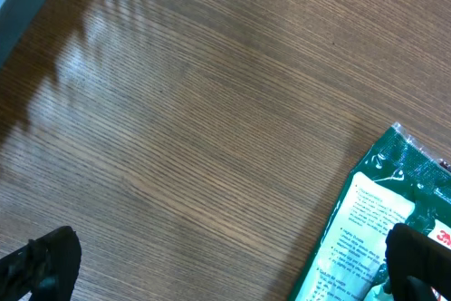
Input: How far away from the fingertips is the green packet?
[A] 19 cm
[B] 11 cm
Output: A
